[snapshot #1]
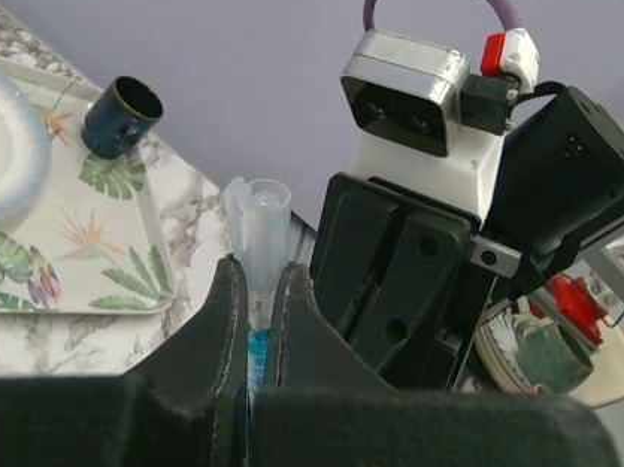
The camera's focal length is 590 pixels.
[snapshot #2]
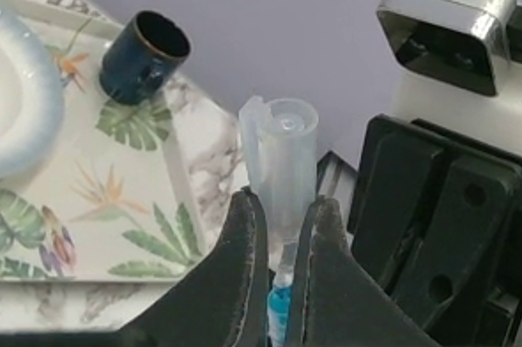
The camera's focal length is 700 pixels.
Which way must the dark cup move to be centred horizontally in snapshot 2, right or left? right
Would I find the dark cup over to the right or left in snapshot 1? left
